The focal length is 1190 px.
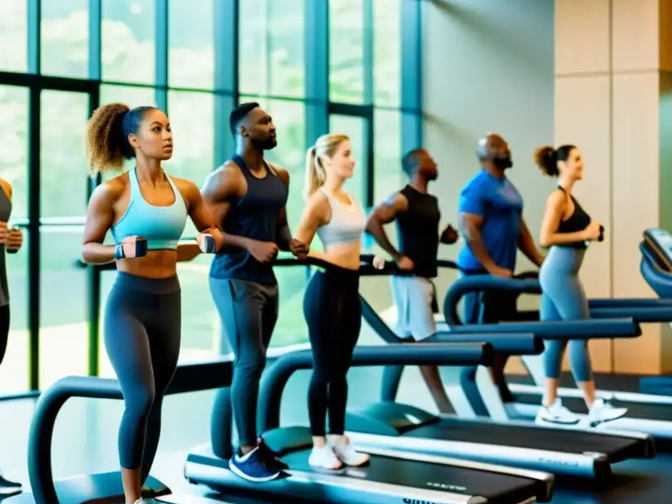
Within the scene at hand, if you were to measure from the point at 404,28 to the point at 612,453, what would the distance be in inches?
244

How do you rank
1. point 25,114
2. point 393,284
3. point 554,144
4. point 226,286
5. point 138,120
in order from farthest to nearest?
point 554,144, point 25,114, point 393,284, point 226,286, point 138,120

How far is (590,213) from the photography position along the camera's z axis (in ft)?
32.3

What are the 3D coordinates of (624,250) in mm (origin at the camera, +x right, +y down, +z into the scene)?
(2310, -11, 9644)

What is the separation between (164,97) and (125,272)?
17.6 ft

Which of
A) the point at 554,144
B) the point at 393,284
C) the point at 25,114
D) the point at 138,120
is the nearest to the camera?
the point at 138,120

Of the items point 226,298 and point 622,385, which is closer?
point 226,298

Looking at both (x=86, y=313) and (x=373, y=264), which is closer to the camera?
(x=373, y=264)

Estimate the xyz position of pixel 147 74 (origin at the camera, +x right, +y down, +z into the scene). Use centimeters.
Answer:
(-144, -136, 907)

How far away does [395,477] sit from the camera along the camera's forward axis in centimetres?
511

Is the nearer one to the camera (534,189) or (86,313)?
(86,313)

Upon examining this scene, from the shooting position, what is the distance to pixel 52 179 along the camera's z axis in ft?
27.9

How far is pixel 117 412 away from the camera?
24.7 ft

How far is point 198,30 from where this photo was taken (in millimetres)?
9455

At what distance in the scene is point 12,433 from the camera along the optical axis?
6.73 m

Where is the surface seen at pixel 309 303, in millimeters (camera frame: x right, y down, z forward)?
(-112, 222, 5112)

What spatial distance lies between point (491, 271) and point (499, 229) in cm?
31

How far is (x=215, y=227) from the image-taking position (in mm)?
4216

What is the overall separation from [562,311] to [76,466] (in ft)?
9.02

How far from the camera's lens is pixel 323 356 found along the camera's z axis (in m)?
5.12

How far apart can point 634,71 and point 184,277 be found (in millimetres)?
3979

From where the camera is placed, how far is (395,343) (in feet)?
20.9

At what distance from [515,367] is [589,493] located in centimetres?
471
